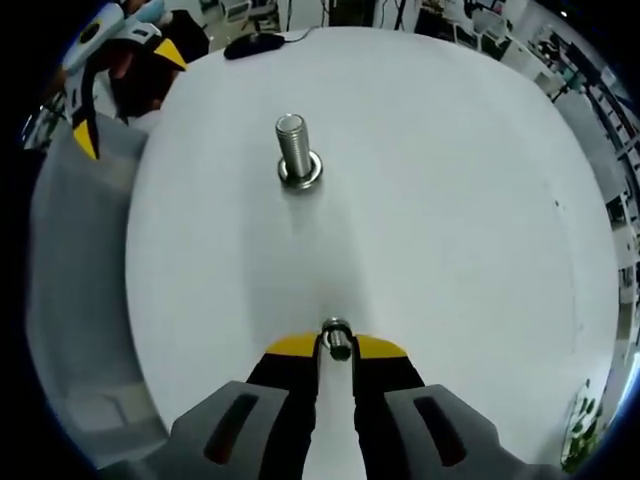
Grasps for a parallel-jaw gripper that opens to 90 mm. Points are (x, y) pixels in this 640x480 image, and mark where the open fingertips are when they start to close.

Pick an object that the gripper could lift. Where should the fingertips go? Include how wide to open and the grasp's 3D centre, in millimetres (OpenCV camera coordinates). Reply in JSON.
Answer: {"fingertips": [[267, 160], [324, 148]], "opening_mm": 41, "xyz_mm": [-22, -63, 137]}

